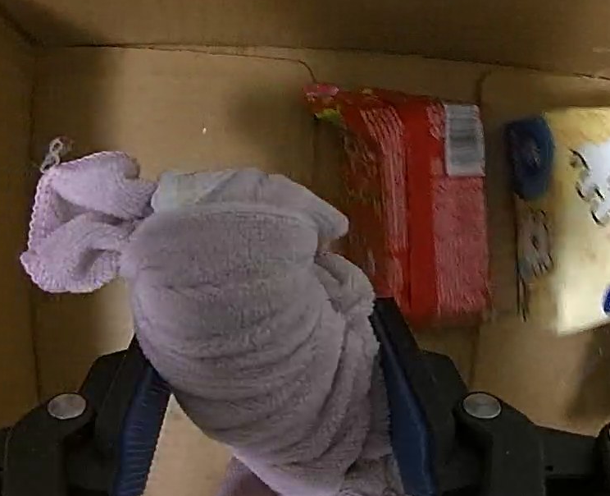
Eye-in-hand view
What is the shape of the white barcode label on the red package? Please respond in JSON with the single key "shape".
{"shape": "rectangular"}

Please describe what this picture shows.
A gripper holds a bundled, pale purple cloth above a cardboard box that also contains a red package and a pale yellow package with blue details.

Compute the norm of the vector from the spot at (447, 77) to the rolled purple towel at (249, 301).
Just about 16.3cm.

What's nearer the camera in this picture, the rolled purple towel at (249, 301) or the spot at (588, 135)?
Pretty sure it's the rolled purple towel at (249, 301).

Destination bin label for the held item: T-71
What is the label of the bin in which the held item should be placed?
Bin T-71

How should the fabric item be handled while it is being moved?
Hold it firmly around its bundled middle so that it does not slip or unravel.

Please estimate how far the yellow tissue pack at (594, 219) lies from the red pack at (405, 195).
Looks like 7.9cm.

